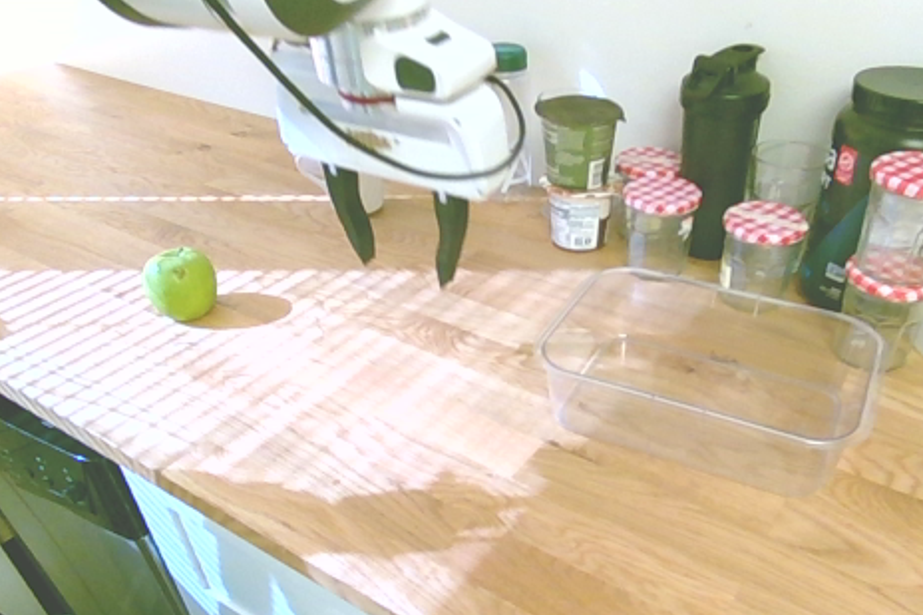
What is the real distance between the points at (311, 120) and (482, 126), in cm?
15.5
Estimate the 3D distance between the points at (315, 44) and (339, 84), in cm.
3.0
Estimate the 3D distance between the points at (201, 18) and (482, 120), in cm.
18.3
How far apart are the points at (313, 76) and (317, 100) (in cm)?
1.9
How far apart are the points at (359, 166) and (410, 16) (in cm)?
12.9
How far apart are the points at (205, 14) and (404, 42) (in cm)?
12.5
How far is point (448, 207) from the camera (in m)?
0.604
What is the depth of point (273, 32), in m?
0.455
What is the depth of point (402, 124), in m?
0.571
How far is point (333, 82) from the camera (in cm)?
54.4
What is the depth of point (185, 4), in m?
0.447
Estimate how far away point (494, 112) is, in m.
0.554
